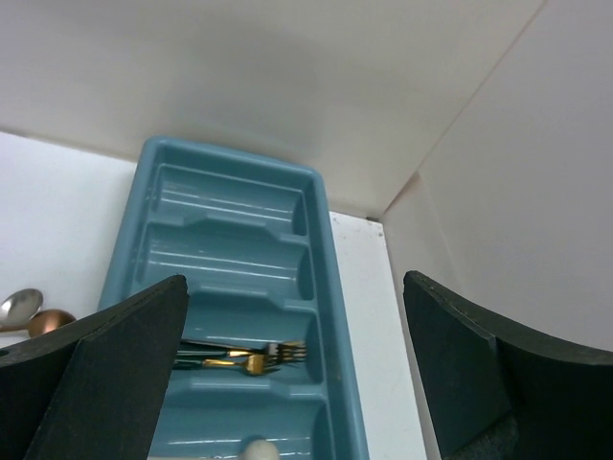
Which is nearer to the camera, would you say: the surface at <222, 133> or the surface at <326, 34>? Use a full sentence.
Weighing the surface at <222, 133> against the surface at <326, 34> for camera distance, the nearer is the surface at <326, 34>.
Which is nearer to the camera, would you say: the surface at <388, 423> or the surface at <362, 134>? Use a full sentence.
Weighing the surface at <388, 423> against the surface at <362, 134> for camera distance, the nearer is the surface at <388, 423>.
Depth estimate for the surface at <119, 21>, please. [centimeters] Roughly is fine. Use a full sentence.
The estimated depth of the surface at <119, 21> from the camera is 49 centimetres.
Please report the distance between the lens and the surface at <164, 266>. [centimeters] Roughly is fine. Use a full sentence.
The photo places the surface at <164, 266> at a depth of 54 centimetres.
